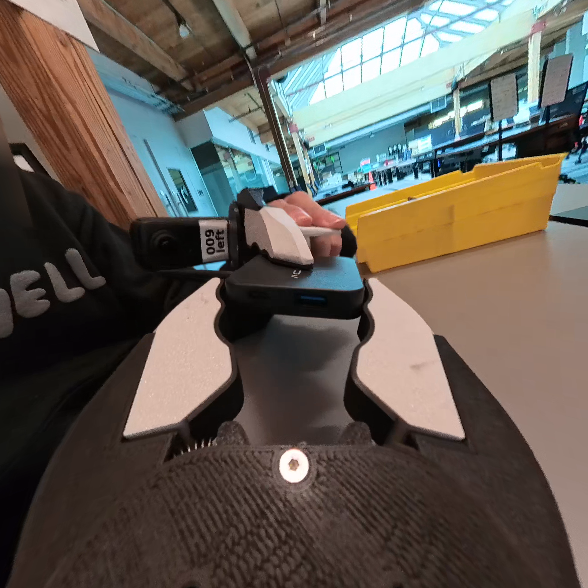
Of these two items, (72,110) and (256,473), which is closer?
(256,473)

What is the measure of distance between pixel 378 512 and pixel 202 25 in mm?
5374

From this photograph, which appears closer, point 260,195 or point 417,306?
point 260,195

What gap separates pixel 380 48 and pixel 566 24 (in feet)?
10.580

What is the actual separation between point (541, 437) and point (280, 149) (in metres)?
5.383

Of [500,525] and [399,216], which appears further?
[399,216]

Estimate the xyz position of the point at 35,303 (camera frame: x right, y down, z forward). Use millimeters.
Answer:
(-291, 11, 278)

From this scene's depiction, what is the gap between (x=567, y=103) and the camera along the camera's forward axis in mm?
2547

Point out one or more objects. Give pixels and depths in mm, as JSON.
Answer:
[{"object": "wooden post", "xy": [63, 111], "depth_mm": 650}, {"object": "grey table", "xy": [477, 318], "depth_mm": 245}, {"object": "yellow bin", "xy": [445, 222], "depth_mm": 379}, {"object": "black switch box", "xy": [295, 283], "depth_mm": 115}]

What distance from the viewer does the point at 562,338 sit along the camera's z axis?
19.5cm

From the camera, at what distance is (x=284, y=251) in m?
0.129

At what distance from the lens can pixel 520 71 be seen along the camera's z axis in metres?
4.921

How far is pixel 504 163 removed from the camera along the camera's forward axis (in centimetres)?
43.6

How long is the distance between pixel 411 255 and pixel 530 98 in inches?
280.95

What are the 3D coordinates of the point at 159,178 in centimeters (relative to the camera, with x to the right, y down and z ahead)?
(-217.9, -187.1, 400.3)

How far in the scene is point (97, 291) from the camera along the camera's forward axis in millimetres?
347

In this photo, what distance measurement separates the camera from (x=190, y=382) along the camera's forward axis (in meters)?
0.071

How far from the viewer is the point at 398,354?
80 millimetres
